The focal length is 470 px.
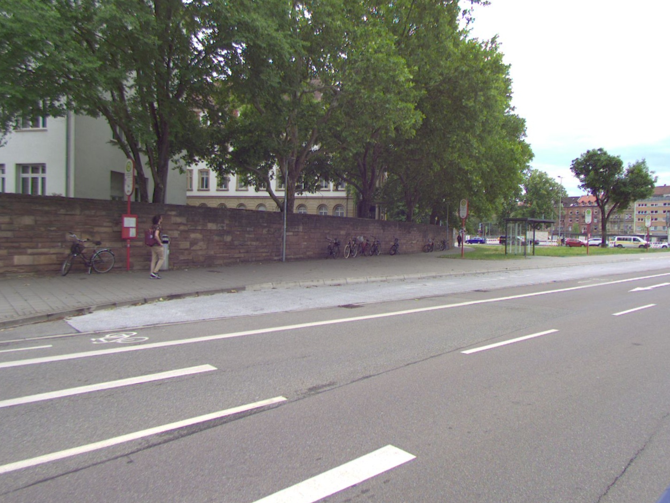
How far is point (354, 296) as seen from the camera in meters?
13.0

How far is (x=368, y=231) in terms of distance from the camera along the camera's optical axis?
28.4 m

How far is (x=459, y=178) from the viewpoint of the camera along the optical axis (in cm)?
2845

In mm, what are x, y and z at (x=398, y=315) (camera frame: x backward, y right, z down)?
(-9842, 1313, 1283)

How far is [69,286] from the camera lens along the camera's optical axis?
37.9 feet

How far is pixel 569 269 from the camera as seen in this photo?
2494 centimetres

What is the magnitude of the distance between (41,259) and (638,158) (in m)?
57.8

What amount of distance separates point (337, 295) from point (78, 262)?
8.03 metres

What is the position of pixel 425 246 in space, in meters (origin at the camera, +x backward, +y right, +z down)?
(-39.00, 7.47, -0.38)

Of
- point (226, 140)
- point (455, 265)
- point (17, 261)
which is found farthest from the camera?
point (455, 265)

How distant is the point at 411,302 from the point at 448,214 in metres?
37.1

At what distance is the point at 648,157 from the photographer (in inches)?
2013

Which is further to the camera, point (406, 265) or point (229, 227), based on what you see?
point (406, 265)

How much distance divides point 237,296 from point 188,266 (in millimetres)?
5807

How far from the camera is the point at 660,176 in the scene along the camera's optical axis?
51.8 meters

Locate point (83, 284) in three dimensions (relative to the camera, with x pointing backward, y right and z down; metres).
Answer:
(-12.04, -6.58, 0.82)

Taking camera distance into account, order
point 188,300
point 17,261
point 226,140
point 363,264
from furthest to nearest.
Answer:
point 363,264
point 226,140
point 17,261
point 188,300

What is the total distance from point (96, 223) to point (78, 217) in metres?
0.55

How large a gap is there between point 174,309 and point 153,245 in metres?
4.31

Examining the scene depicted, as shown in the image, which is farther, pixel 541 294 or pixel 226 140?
pixel 226 140

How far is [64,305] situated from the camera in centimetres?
924

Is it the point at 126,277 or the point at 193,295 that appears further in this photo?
the point at 126,277

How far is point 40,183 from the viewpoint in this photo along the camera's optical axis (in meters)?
21.8
